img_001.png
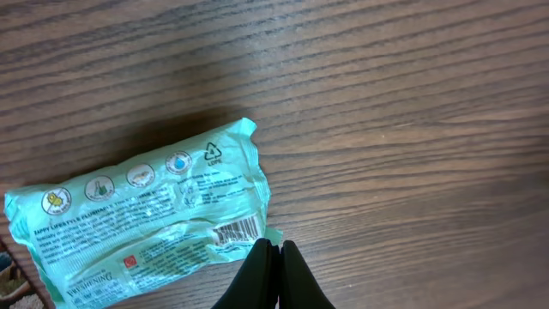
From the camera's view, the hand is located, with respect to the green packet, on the right.
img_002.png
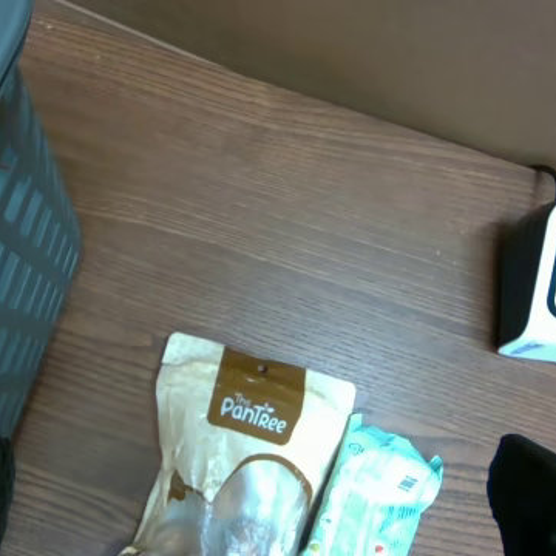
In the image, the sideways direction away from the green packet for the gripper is left.
